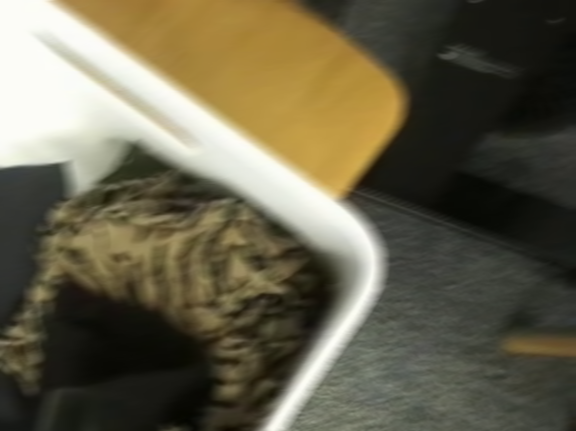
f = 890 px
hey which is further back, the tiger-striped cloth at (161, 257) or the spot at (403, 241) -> The spot at (403, 241)
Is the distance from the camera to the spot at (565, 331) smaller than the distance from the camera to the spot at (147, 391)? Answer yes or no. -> No
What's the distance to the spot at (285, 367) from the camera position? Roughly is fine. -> 38 centimeters
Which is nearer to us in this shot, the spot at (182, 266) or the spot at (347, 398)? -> The spot at (182, 266)
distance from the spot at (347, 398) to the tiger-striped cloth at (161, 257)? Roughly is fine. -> 83 centimeters
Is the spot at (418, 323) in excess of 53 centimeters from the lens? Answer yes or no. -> Yes
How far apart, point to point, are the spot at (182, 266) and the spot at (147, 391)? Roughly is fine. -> 7 centimeters
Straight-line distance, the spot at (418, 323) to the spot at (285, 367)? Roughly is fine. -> 85 centimeters
